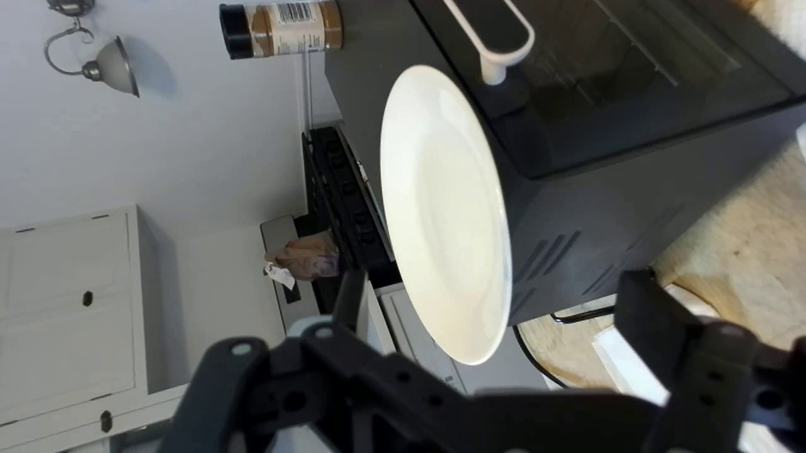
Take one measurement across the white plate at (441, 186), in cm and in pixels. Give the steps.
Actual size ≈ 17.1 cm
Opposite edges: (417, 66), (474, 364)
Size in pixels = √((474 − 417)² + (364 − 66)²) = 303 px
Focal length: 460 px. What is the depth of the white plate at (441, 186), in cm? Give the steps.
Distance from the camera = focal length × actual size / size in pixels = 460 × 17.1 / 303 = 26.0 cm
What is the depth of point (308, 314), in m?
1.95
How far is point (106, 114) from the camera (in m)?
1.62
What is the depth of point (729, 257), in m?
0.34
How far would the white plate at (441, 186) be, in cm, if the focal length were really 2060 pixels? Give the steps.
Distance from the camera = focal length × actual size / size in pixels = 2060 × 17.1 / 303 = 116.3 cm
